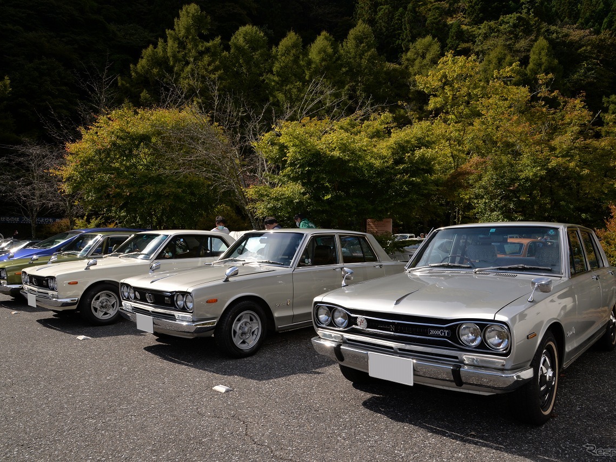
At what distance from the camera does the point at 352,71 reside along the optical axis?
1335 inches

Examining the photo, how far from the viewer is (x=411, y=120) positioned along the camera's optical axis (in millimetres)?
30188

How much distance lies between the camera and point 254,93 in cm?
3024

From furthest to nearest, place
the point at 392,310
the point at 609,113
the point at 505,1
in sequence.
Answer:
the point at 505,1 > the point at 609,113 > the point at 392,310

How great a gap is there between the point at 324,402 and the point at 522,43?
1707 inches

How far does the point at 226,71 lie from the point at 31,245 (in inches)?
902

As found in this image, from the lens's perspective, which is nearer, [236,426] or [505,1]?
[236,426]

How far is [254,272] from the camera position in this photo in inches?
213

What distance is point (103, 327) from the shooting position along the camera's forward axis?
691cm

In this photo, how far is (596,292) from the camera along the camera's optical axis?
439 centimetres

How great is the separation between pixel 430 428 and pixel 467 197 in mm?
14176

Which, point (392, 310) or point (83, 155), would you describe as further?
point (83, 155)

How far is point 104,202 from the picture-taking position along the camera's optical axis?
15.3 m

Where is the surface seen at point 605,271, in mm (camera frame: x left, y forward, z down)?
(-3431, 4941, 471)

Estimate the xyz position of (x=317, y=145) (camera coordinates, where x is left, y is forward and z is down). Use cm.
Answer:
(-25, 1195, -238)

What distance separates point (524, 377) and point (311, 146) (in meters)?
9.55

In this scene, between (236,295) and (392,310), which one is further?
(236,295)

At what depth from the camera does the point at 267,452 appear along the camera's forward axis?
9.73 ft

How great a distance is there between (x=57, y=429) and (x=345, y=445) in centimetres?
224

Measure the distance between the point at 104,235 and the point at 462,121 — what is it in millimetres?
18244

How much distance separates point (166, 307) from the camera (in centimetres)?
505

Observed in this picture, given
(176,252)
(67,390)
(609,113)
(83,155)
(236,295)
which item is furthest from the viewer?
(609,113)

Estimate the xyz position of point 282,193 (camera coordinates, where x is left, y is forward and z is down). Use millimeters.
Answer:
(718, 11780, -1036)
